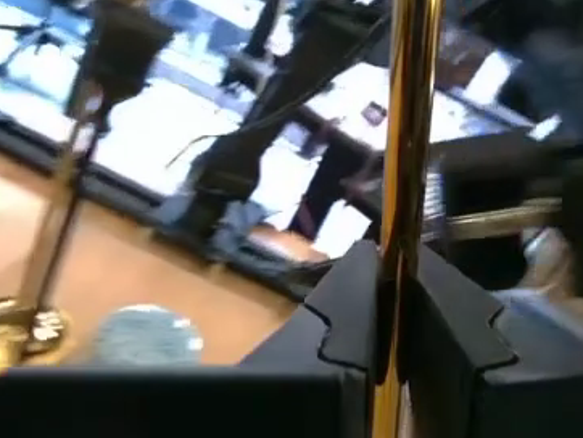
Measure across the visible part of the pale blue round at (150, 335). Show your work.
Real size ≈ 6.6 cm
Opposite edges: (95, 335), (200, 335)
Size in pixels = 200 - 95 = 105 px
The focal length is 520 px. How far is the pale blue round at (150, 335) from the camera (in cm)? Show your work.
Depth = focal length * real size / size in pixels = 520 * 6.6 / 105 = 32.7 cm
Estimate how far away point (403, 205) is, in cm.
8.3
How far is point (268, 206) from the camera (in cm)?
93.6
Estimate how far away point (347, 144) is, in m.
1.07
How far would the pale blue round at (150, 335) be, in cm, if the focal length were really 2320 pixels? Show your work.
Depth = focal length * real size / size in pixels = 2320 * 6.6 / 105 = 145.8 cm
